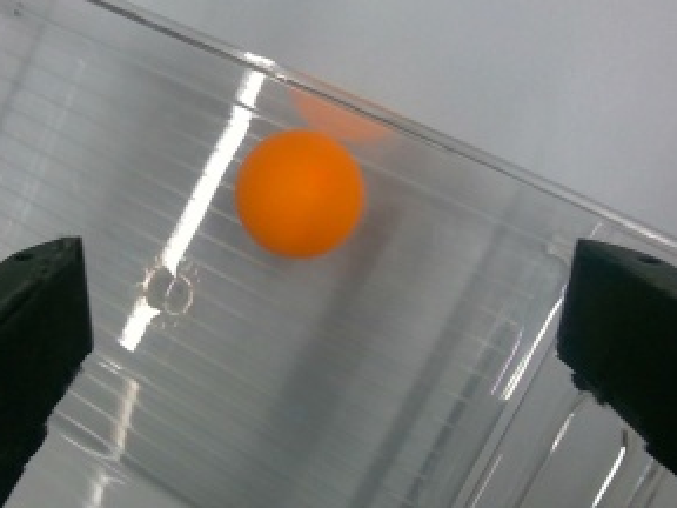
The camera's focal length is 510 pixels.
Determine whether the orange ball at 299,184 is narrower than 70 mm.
Yes
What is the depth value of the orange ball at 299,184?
150 mm
